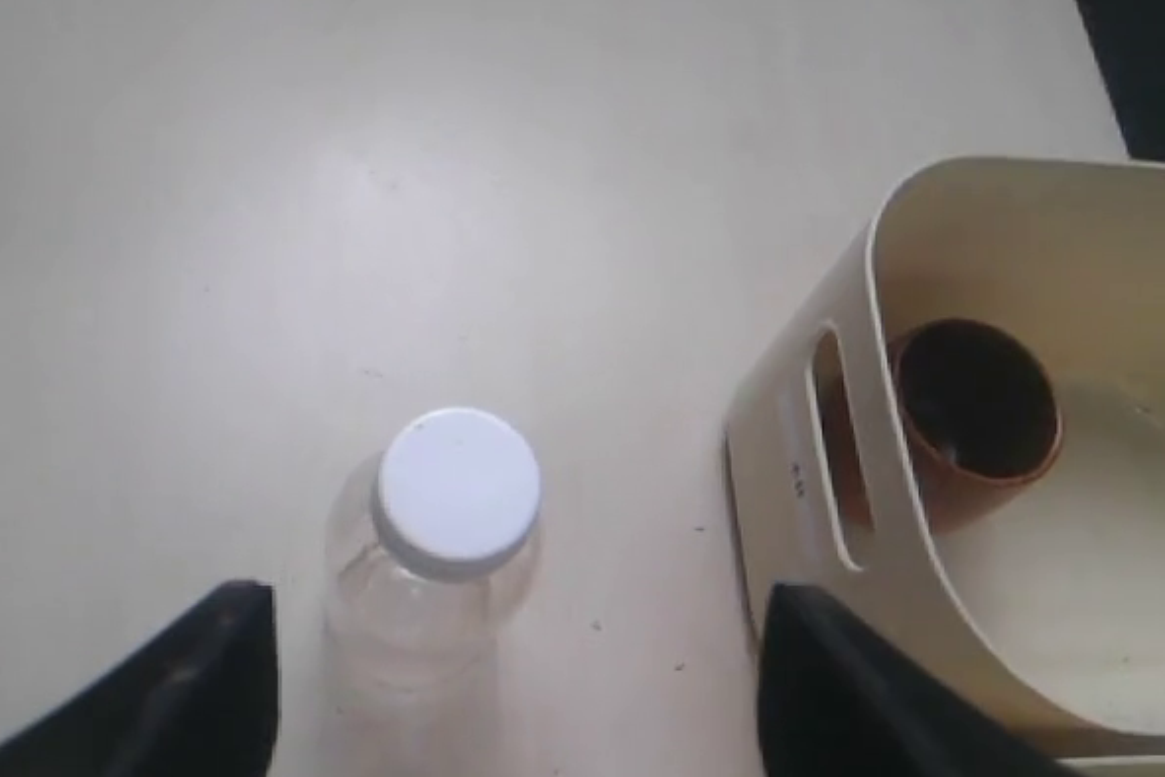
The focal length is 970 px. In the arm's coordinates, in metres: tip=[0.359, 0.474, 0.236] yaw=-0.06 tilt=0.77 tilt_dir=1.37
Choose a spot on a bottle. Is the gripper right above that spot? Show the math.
Bottle: pixel (430, 551)
Where the gripper would land: (416, 755)
Gap right in the image ≈ -0.007 m
Gap up in the image ≈ 0.035 m
Image right, in the arm's axes = (cos(yaw), sin(yaw)) = (cos(-0.06), sin(-0.06)) = (0.998, -0.060)
Image up, in the arm's axes = (-sin(yaw), cos(yaw)) = (0.060, 0.998)
Move = gap right * image right + gap up * image up = -0.007 * (0.998, -0.060) + 0.035 * (0.060, 0.998) = (-0.005, 0.035) m
Goal = tip + move = (0.359, 0.474) + (-0.005, 0.035) = (0.354, 0.509) m
Distance to move = sqrt((-0.005)^2 + 0.035^2) = 0.035 m
Lined up (within 0.02 m)? 0.035 >= 0.02, so no
